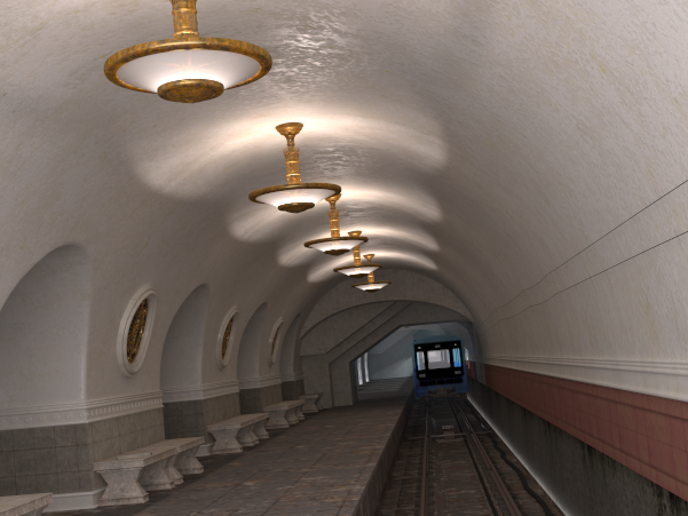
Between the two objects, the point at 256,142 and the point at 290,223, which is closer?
the point at 256,142

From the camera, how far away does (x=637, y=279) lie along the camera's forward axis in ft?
23.7

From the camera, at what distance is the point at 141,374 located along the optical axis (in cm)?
1394

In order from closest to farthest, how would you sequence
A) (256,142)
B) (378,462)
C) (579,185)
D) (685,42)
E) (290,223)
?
(685,42) → (579,185) → (256,142) → (378,462) → (290,223)

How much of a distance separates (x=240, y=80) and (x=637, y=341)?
11.9 feet

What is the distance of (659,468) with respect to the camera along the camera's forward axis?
7400 millimetres

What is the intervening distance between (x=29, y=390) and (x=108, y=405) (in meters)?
1.06

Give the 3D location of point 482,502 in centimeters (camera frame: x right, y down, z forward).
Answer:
(231, 409, 1683)

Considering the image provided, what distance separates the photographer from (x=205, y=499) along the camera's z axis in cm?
1140

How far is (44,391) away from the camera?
11701 mm

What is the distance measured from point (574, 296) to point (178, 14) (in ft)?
18.5

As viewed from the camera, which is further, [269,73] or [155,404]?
[155,404]

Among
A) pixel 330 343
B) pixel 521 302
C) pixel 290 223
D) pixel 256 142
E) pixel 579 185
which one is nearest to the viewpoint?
pixel 579 185

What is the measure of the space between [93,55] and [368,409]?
72.7 ft

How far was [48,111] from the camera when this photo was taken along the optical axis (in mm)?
7895

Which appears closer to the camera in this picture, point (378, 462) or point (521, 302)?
point (378, 462)

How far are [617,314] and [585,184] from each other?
137 cm

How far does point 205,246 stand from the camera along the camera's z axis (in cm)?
1484

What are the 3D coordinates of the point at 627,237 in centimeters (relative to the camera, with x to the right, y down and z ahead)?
(196, -14, 704)

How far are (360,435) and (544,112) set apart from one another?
12.8 metres

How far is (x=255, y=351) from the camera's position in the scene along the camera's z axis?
2356 centimetres

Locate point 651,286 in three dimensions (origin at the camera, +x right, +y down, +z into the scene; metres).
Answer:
(2.07, 0.19, 6.84)

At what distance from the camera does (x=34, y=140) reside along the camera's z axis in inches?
320
